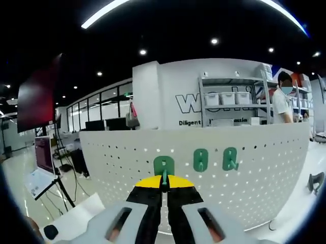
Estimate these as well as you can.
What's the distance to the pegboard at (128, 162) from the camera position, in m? It's 0.220 metres away.
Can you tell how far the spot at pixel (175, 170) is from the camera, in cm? Roughly 18.7 centimetres.
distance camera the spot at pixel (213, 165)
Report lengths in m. Somewhere near 0.165 metres.
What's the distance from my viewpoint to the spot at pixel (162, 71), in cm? That's 260.6 centimetres.
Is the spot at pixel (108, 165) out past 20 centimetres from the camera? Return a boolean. True
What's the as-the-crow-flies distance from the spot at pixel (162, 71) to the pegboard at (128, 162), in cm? Close to 283.3 centimetres.
